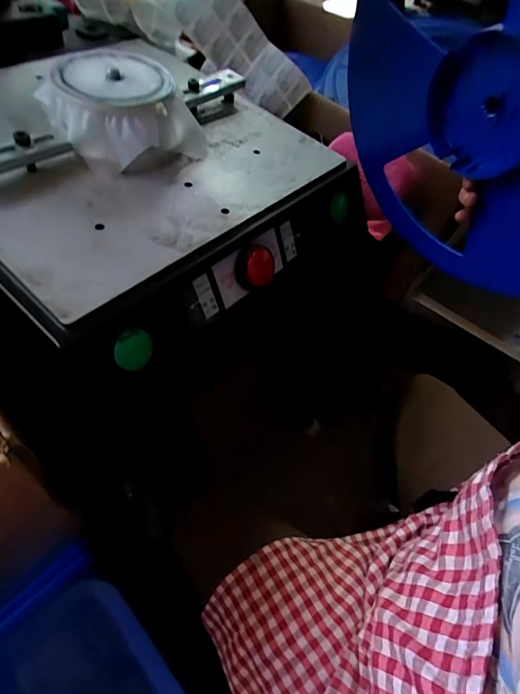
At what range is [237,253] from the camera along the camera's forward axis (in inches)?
15.13

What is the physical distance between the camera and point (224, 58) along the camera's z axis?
0.590 m

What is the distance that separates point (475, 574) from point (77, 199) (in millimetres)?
407

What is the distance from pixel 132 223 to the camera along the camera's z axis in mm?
357

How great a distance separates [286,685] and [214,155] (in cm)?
53.1

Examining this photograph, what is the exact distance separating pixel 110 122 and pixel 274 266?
0.194 metres

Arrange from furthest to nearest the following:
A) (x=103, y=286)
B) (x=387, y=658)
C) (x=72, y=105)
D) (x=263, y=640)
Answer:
(x=263, y=640) → (x=72, y=105) → (x=103, y=286) → (x=387, y=658)

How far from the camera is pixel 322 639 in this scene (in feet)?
1.288

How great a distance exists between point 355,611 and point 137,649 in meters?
0.229

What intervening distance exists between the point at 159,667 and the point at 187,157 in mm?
530

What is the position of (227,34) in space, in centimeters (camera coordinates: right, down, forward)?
(-4.6, -43.8, 57.4)

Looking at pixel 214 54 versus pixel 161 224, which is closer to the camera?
pixel 161 224

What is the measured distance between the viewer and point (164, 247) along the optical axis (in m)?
0.344

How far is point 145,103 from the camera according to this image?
0.363 m

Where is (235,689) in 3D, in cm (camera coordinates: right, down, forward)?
(-2.6, 35.2, 42.2)

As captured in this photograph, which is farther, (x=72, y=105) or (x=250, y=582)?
(x=250, y=582)

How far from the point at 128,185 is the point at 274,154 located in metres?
0.165

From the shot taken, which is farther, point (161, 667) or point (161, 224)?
point (161, 667)

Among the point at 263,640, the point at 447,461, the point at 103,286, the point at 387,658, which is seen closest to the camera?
the point at 387,658

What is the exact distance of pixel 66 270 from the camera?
1.031 feet

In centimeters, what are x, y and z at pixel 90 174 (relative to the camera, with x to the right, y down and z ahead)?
(-15.8, -16.0, 38.0)

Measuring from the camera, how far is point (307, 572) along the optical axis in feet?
1.450

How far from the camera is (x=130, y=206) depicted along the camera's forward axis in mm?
370
